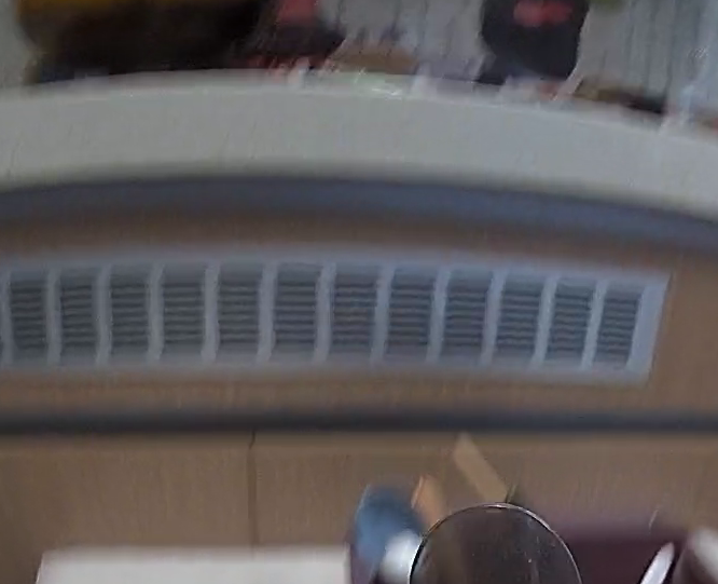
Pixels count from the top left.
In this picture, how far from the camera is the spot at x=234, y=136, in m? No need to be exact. The spot at x=234, y=136 sits 0.38 meters from the camera.
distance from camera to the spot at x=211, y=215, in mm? The estimated depth of the spot at x=211, y=215 from the camera is 414 millimeters.
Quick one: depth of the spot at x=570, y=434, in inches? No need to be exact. The spot at x=570, y=434 appears at a camera distance of 19 inches.
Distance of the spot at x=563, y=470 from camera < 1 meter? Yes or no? yes
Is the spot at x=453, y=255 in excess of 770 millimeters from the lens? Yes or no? no
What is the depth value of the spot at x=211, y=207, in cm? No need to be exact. Seen from the camera, the spot at x=211, y=207 lies at a depth of 41 centimeters.
